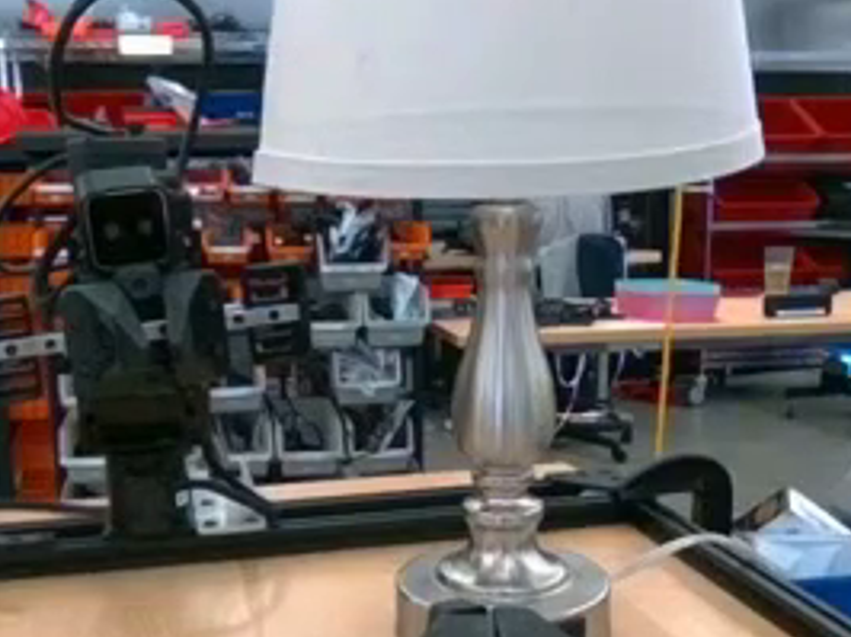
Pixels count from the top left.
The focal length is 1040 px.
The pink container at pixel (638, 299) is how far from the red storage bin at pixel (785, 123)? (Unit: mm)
1744

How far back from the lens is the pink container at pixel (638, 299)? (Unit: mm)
2050

